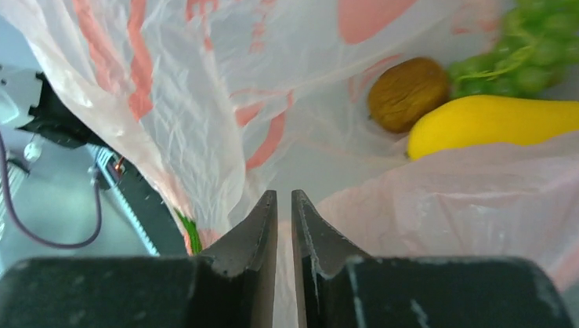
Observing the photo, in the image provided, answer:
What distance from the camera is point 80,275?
33mm

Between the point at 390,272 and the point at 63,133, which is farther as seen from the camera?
the point at 63,133

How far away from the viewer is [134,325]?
0.099ft

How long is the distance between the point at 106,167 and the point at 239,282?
1.953ft

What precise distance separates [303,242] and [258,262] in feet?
0.069

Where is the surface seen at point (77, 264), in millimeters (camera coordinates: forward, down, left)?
(34, 10, 21)

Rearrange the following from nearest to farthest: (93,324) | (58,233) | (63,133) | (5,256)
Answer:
(93,324) → (63,133) → (58,233) → (5,256)

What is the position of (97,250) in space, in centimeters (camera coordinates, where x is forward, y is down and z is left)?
(52.9, 13.6, 30.2)

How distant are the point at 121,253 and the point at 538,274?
54.5 cm

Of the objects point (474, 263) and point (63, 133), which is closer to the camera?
point (474, 263)

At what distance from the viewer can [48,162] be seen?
68.6 centimetres

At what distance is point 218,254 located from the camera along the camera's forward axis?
0.079 metres

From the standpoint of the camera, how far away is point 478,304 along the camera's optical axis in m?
0.031

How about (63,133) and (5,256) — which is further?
(5,256)

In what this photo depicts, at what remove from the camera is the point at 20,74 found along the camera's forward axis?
391 millimetres

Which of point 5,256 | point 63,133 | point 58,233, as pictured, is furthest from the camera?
point 5,256

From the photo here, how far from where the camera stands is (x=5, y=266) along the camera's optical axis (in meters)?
0.700

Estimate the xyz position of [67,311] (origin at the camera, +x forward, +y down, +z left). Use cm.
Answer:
(3.1, 1.3, 2.0)

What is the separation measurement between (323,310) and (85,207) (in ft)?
2.073

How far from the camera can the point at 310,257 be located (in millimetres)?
76

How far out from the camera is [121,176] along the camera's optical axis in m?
0.528

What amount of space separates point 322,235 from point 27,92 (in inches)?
17.75
